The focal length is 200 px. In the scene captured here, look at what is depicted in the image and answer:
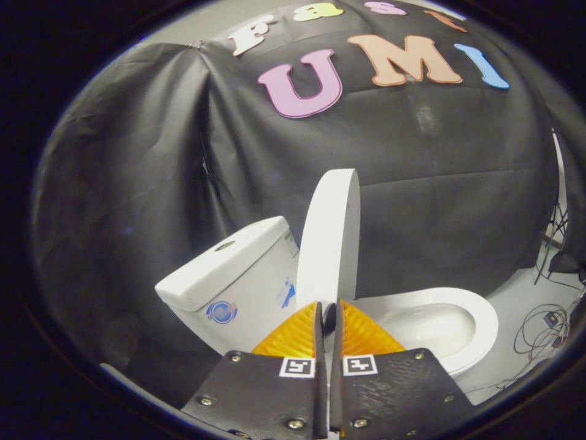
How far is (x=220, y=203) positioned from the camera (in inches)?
27.99

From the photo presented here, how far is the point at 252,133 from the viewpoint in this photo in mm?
735

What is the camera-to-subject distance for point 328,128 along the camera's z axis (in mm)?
632

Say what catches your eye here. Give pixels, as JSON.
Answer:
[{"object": "pale floor", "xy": [512, 299]}, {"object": "thin dark stand", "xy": [553, 239]}]

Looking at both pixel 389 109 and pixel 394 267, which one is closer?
pixel 389 109

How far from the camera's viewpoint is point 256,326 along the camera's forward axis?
11.83 inches

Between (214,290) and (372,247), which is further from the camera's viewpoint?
(372,247)

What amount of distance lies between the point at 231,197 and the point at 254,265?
1.470 ft

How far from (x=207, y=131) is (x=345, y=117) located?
0.532 m

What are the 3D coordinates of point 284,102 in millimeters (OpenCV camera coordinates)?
(-55, -520, 653)

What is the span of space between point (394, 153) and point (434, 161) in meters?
0.143

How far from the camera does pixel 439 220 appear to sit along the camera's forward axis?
0.560 metres

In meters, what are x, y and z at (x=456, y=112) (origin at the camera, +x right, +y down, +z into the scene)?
(0.521, -0.441, 0.407)

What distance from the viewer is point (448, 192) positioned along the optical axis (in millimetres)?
520

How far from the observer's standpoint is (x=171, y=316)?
514mm

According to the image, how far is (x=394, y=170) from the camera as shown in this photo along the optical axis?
0.587 metres

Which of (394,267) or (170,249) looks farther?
(394,267)

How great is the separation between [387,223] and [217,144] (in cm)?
73.1
